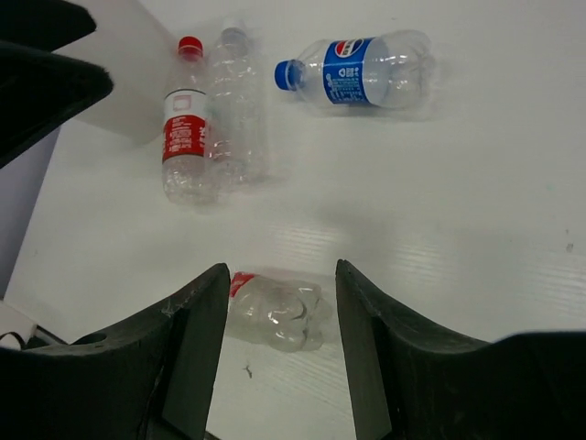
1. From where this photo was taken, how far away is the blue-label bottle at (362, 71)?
31.0 cm
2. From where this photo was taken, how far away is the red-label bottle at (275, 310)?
29.2 cm
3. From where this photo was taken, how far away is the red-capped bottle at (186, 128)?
41.0 cm
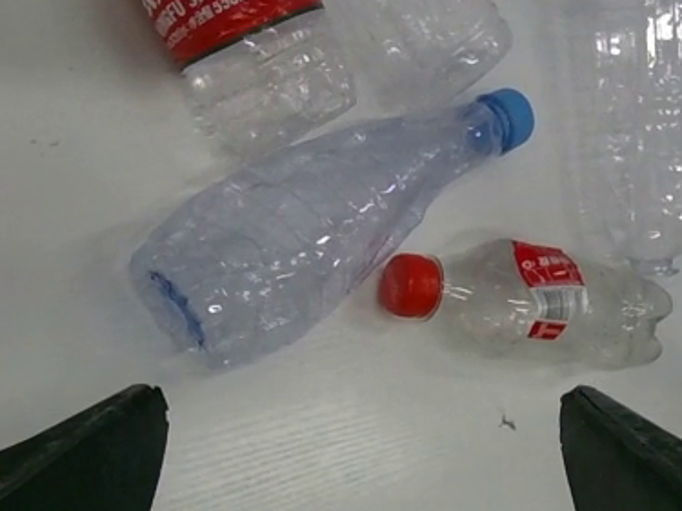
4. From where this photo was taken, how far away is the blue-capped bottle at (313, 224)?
28.2 cm
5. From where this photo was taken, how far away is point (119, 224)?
29.0 cm
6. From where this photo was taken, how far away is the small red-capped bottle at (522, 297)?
33.7 cm
